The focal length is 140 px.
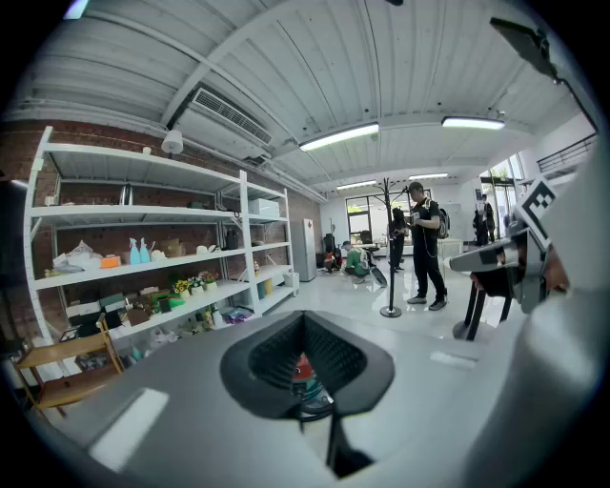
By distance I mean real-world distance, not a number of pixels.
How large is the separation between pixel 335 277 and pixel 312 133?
303.7cm

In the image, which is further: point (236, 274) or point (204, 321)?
point (236, 274)

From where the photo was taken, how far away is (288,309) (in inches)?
81.06

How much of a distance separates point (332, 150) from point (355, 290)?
111.04 inches

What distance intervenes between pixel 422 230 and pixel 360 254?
1311mm

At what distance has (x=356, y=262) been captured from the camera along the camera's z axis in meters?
2.71

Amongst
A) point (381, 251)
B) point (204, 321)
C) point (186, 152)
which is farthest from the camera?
point (381, 251)

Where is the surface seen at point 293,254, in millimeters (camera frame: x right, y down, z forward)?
(-247, 163, 3336)

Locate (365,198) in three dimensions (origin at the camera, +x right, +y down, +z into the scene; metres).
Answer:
(2.325, -1.822, 5.054)

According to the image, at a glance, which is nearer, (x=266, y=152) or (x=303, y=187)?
(x=266, y=152)

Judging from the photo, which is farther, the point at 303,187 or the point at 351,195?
the point at 351,195

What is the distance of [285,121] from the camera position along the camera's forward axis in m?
1.72

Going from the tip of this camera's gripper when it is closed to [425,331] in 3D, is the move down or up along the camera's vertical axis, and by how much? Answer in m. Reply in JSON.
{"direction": "down", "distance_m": 0.807}

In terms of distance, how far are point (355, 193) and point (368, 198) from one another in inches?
20.56

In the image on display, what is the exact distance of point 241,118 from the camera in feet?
4.33

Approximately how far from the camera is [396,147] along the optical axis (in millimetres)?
2381

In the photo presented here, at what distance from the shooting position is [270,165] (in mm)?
2424

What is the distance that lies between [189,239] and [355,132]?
2543 mm

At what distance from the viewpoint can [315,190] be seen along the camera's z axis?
5146 millimetres

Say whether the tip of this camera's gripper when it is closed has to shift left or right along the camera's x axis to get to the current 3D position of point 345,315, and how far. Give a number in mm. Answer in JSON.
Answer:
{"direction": "right", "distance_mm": 535}

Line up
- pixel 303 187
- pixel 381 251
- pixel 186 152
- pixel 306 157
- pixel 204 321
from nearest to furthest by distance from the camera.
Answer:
pixel 204 321 < pixel 186 152 < pixel 306 157 < pixel 303 187 < pixel 381 251

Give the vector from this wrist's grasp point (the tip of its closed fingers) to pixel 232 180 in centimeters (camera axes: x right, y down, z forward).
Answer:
(-78.6, -77.7, 128.9)

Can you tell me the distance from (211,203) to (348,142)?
8.558ft

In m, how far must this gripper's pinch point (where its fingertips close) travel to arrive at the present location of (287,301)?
2.41

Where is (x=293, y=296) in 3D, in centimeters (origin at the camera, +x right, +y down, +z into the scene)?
(-19.2, 90.3, 252.8)

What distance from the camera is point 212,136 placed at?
1.40 meters

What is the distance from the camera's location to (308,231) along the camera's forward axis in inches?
130.57
